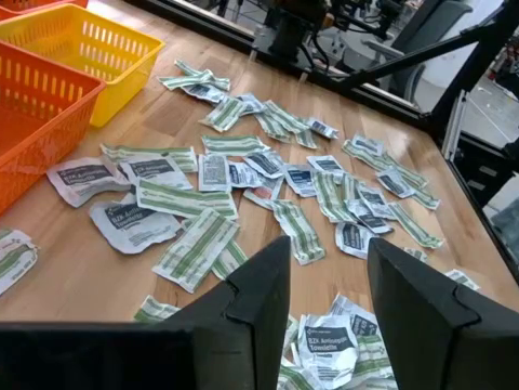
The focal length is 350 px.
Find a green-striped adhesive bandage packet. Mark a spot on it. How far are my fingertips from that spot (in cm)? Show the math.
Where the fingertips would meet: at (332, 259), depth ≈ 11.0 cm
Green-striped adhesive bandage packet: at (190, 256), depth ≈ 27.6 cm
Forward = object depth − fingertip depth = 27.6 − 11.0 = 16.6 cm
Right of the fingertips ≈ -9.6 cm
Down from the fingertips ≈ 2.7 cm
Distance = √(forward² + right² + down²) = √(16.6² + (-9.6)² + 2.7²) = 19.4 cm
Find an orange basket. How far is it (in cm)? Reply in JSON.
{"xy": [22, 98], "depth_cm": 30.9}
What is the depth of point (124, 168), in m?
0.319
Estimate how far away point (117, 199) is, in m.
0.291
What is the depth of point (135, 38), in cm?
42.1
